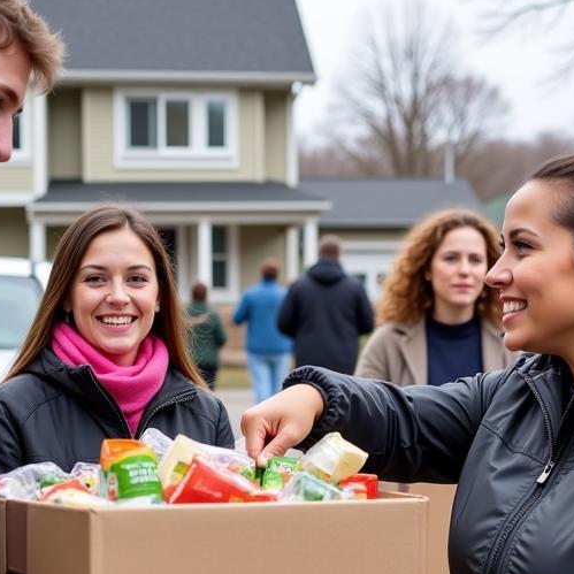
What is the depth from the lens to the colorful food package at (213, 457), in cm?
203.5
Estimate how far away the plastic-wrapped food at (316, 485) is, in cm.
201.0
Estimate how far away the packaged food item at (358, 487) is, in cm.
212.5
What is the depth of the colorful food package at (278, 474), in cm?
218.9
